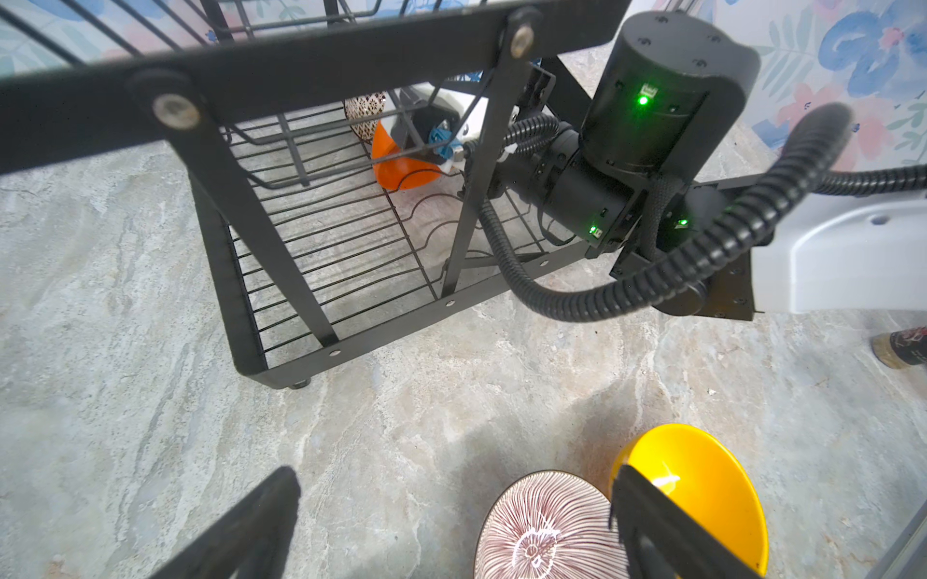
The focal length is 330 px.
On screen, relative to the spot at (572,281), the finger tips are lower.
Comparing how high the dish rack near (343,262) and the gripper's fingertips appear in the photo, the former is higher.
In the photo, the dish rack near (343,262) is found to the left of the gripper.
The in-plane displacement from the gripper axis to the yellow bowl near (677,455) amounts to 0.187 m to the right and 0.145 m down.
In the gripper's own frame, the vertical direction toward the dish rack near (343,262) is down.
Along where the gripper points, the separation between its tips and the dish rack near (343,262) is 0.246 m.
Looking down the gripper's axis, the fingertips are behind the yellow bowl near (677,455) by 0.123 m.
